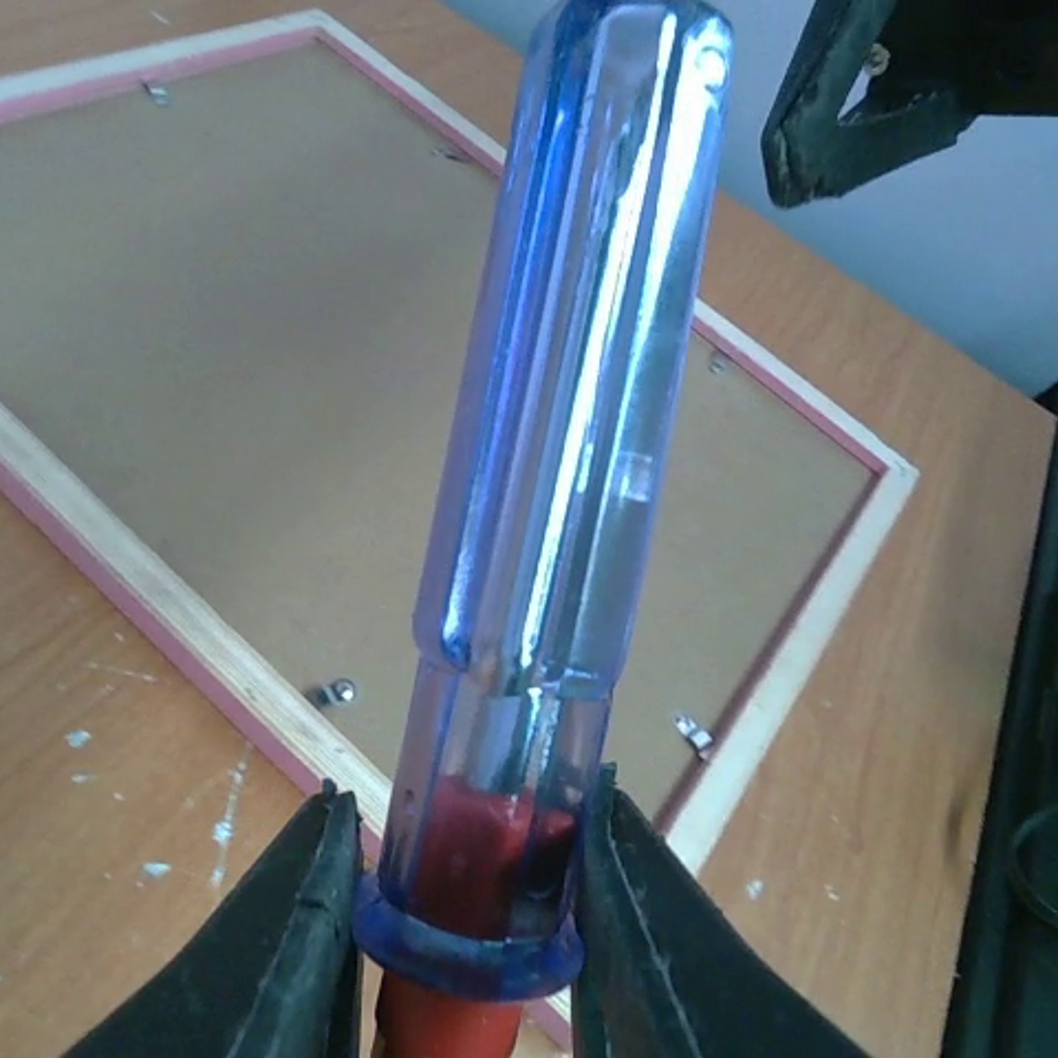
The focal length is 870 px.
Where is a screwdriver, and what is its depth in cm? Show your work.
Pixel: (587, 292)
Opposite edges: (435, 510), (648, 547)
Size in pixels = √((648 - 435)² + (547 - 510)²) = 216 px
True size ≈ 2.0 cm
Depth = focal length × true size / size in pixels = 870 × 2.0 / 216 = 8.1 cm
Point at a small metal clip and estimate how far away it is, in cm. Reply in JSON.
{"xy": [691, 728], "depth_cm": 33.2}
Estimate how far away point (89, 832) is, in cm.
24.7
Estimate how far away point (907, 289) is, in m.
0.602
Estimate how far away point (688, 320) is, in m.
0.082
